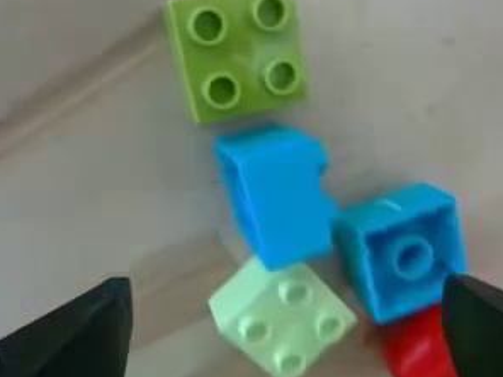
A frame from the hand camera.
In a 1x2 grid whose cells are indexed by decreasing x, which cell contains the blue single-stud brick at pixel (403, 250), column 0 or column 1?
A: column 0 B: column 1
A
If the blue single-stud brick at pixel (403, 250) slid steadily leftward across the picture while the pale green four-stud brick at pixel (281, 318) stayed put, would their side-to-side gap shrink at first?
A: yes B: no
A
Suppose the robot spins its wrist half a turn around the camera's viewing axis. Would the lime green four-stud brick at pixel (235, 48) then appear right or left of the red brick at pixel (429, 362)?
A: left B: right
B
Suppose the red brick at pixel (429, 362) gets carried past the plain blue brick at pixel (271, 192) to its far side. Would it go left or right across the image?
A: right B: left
B
